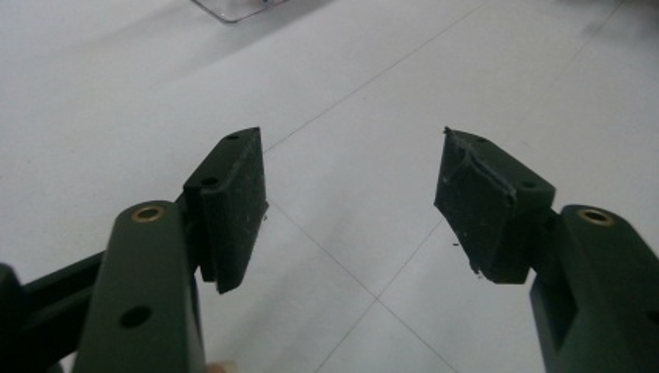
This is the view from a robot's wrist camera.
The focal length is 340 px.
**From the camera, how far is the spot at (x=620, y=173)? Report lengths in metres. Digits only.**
0.207

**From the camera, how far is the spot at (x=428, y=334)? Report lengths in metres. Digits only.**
0.140

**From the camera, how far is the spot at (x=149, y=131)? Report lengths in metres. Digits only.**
0.181

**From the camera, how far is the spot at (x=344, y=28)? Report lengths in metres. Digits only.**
0.257

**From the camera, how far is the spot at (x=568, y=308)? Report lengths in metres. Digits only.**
0.068

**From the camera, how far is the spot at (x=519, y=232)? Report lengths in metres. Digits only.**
0.081

